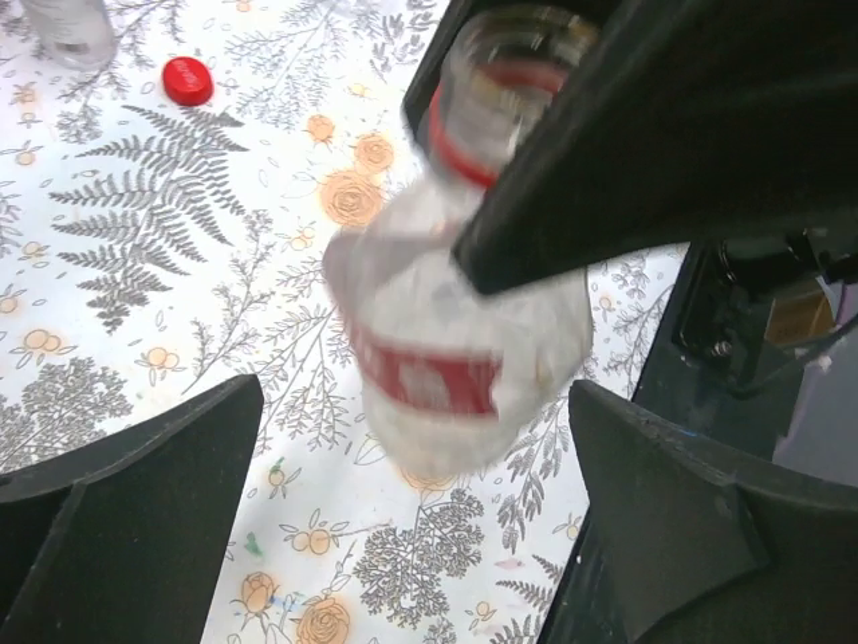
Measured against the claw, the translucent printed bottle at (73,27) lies left.
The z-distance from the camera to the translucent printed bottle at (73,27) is 29.0 cm.
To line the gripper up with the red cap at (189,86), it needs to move 14.3 cm to the left.
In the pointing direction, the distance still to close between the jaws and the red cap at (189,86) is 24.0 cm.
